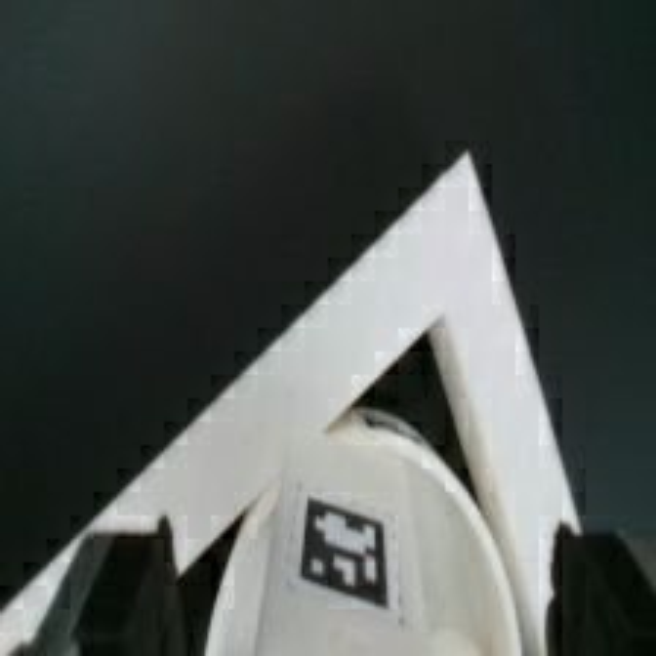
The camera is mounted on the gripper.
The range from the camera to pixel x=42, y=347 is 16 cm.
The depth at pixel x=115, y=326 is 16 cm.
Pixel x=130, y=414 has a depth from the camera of 17 cm.
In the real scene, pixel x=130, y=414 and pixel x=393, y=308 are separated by 10 cm, point to point.
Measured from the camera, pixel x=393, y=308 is 14 cm away.
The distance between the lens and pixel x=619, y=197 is 17 cm.
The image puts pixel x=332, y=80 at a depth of 17 cm.
